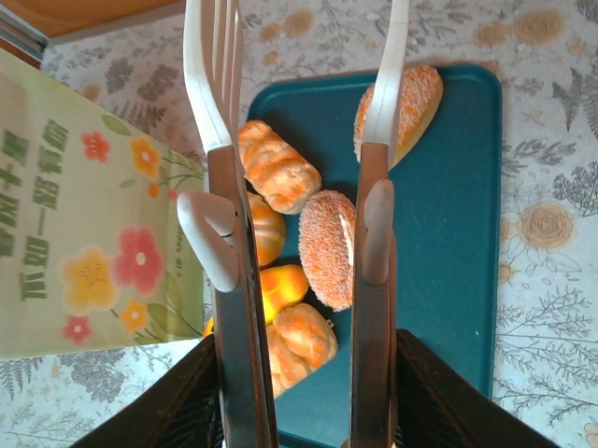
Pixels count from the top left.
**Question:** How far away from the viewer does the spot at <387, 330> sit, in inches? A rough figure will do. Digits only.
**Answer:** 3

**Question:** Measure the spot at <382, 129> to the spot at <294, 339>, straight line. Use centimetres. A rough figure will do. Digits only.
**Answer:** 26

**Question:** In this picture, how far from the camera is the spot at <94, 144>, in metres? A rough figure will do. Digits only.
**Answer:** 0.31

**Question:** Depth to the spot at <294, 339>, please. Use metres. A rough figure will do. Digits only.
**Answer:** 0.31

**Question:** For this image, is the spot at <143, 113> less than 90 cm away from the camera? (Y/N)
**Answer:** Y

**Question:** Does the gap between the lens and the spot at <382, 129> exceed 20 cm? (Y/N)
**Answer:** N

